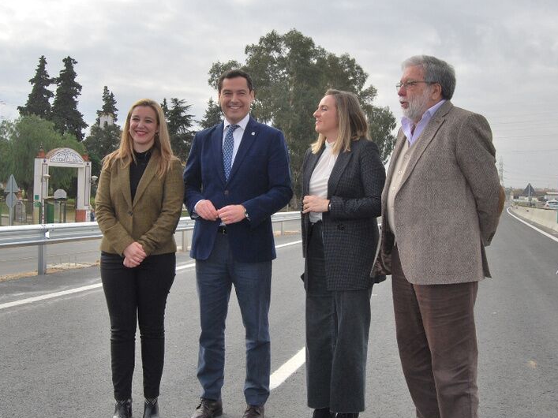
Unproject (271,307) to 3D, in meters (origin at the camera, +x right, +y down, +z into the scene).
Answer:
(-0.08, 1.16, 8.22)

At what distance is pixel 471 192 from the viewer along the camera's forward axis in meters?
3.40

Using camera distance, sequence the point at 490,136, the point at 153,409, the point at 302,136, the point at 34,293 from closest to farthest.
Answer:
the point at 490,136, the point at 153,409, the point at 34,293, the point at 302,136

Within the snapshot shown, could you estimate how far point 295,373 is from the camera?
5299mm

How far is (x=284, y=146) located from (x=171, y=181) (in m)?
0.72

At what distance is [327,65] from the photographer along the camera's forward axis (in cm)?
5536

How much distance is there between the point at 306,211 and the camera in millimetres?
3919

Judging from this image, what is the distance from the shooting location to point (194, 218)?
4197 millimetres

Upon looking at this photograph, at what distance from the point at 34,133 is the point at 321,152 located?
64917 mm

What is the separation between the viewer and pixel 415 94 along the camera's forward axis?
3.54 metres

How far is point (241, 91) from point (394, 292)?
4.97 ft

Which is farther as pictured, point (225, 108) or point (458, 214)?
point (225, 108)

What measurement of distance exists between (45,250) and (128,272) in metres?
8.16

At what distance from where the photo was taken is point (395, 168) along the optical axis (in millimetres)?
3717

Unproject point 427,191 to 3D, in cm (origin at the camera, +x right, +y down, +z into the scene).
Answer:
(73, -9, 340)

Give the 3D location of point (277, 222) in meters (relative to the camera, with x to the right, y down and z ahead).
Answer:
(-0.05, 0.49, 25.07)

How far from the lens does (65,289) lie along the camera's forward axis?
31.1 feet

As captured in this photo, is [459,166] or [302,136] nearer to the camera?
[459,166]

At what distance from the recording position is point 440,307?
3386mm

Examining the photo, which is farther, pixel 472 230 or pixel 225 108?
pixel 225 108

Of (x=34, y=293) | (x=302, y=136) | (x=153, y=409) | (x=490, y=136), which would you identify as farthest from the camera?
(x=302, y=136)

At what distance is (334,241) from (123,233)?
1.23 m

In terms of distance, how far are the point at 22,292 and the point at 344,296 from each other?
6.45m
